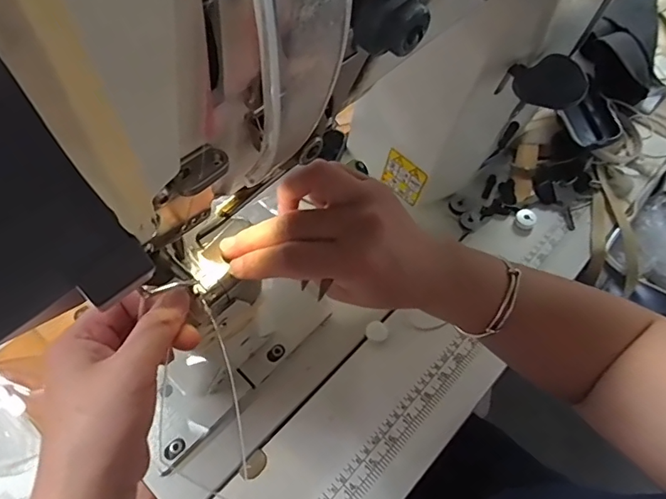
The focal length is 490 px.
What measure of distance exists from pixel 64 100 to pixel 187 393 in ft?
1.175

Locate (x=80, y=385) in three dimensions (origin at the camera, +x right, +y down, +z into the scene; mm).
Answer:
(-121, 65, 236)

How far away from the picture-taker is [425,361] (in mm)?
461

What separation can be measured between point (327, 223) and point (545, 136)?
1.375 feet

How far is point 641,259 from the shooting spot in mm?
546

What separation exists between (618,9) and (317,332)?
0.520 m

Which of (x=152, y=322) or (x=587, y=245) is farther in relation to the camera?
(x=587, y=245)

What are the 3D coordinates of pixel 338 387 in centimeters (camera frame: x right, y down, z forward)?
(0.5, 12.5, 44.6)

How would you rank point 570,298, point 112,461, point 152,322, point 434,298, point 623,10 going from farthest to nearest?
point 623,10 > point 570,298 > point 434,298 > point 152,322 > point 112,461

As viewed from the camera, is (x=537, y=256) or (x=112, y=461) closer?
(x=112, y=461)

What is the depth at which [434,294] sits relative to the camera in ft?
1.050

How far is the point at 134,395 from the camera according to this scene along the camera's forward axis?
242mm

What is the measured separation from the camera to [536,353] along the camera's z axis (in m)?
0.359

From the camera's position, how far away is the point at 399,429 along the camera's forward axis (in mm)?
427

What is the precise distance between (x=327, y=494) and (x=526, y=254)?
31.4cm

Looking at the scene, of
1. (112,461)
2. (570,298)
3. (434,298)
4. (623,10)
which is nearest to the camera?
(112,461)

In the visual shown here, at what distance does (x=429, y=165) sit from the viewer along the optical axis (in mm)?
484

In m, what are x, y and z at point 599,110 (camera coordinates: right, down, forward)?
(0.308, -0.161, 0.570)

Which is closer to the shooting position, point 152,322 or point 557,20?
point 152,322

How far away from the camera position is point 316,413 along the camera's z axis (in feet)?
1.421

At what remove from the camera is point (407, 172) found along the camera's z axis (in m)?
0.512

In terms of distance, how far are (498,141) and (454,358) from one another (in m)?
0.231
